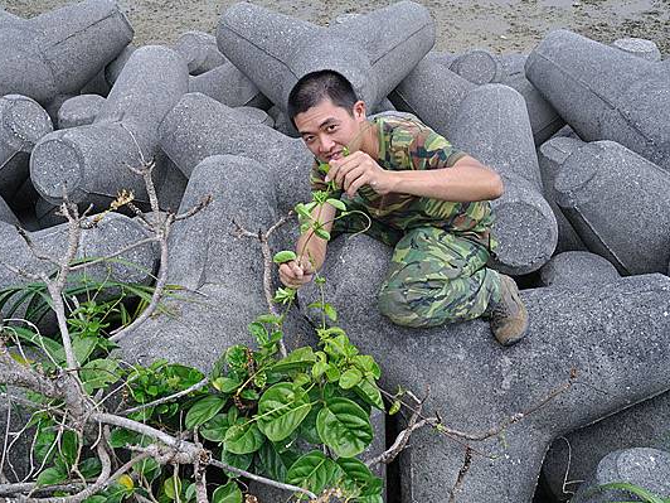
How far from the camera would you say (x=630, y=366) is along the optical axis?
1452mm

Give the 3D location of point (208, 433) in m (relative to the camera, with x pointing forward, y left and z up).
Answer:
(1.30, 0.20, -0.29)

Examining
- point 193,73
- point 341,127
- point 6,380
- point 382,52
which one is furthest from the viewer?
point 193,73

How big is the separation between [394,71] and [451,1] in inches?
102

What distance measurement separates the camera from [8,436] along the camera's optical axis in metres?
1.33

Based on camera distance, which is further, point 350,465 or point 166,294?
point 166,294

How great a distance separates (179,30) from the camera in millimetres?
4461

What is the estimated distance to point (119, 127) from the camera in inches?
85.9

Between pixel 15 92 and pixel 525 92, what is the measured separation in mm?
1607

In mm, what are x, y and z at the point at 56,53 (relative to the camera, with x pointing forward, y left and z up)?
(2545, 871, 617)

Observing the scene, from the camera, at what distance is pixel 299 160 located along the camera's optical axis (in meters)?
1.97

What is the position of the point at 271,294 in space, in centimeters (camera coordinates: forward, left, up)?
(148, 12, -8)

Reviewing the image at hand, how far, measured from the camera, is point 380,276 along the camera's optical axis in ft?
5.10

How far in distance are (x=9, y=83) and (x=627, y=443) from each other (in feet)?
6.41

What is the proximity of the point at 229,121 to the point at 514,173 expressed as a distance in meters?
0.75

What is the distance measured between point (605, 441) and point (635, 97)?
3.36ft

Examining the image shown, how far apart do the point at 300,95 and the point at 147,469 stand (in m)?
0.68

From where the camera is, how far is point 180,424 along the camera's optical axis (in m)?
1.35

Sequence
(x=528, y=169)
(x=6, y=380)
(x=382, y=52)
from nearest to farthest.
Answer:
(x=6, y=380)
(x=528, y=169)
(x=382, y=52)

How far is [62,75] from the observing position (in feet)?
8.43

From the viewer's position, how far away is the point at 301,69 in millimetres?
2286

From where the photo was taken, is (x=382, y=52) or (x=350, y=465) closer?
(x=350, y=465)
